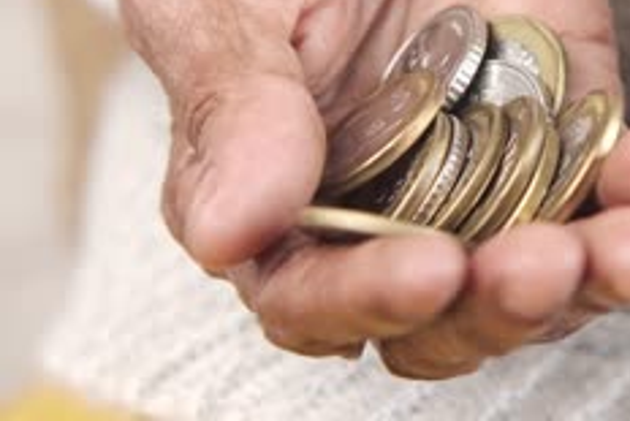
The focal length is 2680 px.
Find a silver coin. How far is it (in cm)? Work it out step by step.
Pixel: (446, 175)
Endpoints: (422, 224), (465, 126)
Apparent span = sqrt((465 - 422)^2 + (224 - 126)^2) = 107 px
Actual span: about 1.7 cm
Distance = focal length * actual span / apparent span = 2680 * 1.7 / 107 = 42.6 cm
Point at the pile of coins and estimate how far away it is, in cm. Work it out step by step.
Pixel: (465, 137)
Endpoints: (302, 213), (609, 93)
Apparent span = sqrt((609 - 302)^2 + (213 - 93)^2) = 330 px
Actual span: about 5.4 cm
Distance = focal length * actual span / apparent span = 2680 * 5.4 / 330 = 43.9 cm
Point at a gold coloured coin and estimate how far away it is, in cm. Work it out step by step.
Pixel: (509, 169)
Endpoints: (479, 240), (539, 104)
Apparent span = sqrt((539 - 479)^2 + (240 - 104)^2) = 149 px
Actual span: about 2.3 cm
Distance = focal length * actual span / apparent span = 2680 * 2.3 / 149 = 41.4 cm
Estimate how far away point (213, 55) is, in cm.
43.6
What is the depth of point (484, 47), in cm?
46.8
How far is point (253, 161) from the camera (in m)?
0.40
